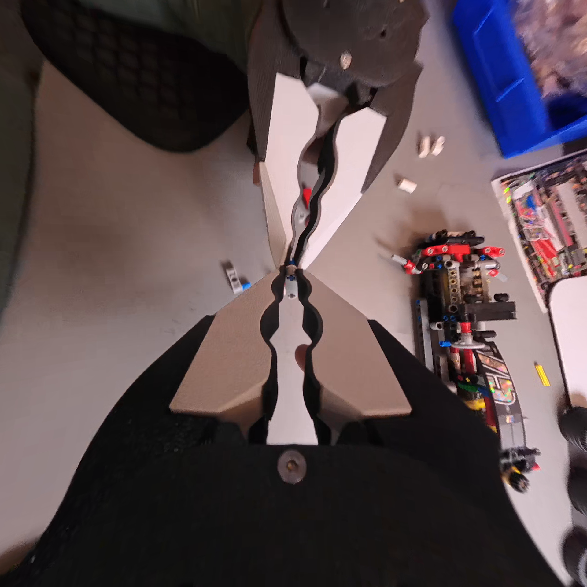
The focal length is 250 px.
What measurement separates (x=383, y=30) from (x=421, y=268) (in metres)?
0.17

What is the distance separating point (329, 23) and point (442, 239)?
0.615 feet

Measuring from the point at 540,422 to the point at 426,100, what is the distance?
376 millimetres

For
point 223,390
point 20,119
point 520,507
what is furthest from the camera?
point 520,507

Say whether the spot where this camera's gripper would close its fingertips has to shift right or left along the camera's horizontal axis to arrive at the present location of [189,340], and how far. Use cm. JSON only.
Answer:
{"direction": "left", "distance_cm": 3.6}

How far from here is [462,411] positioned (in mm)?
63

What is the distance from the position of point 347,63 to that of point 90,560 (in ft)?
0.61

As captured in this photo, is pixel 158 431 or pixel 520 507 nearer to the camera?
pixel 158 431

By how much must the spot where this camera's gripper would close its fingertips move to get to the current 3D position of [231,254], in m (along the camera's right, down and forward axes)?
(-0.057, -0.022, 0.074)

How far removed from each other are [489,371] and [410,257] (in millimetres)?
122

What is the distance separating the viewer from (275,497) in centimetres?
4.5

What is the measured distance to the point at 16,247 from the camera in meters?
0.19

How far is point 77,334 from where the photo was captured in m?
0.20

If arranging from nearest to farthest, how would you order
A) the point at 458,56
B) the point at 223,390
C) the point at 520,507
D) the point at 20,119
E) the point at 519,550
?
the point at 519,550, the point at 223,390, the point at 20,119, the point at 520,507, the point at 458,56

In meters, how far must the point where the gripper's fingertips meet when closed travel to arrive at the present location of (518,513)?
0.34

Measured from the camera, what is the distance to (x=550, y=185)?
299 millimetres

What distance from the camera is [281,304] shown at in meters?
0.23

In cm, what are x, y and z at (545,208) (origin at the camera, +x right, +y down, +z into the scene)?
(30.1, -10.1, 29.4)

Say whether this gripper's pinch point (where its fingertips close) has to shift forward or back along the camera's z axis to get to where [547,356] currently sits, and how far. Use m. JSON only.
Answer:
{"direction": "forward", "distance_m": 0.122}

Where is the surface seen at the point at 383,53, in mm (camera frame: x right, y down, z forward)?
(46, -121, 125)

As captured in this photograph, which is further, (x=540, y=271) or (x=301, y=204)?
(x=540, y=271)

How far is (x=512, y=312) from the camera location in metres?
0.21

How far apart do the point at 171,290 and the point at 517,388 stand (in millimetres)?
365

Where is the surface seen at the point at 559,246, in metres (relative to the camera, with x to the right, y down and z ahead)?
(0.315, -0.055, 0.292)

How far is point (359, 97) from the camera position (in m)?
0.13

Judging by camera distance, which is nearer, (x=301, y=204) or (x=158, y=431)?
(x=158, y=431)

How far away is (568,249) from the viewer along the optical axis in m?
0.29
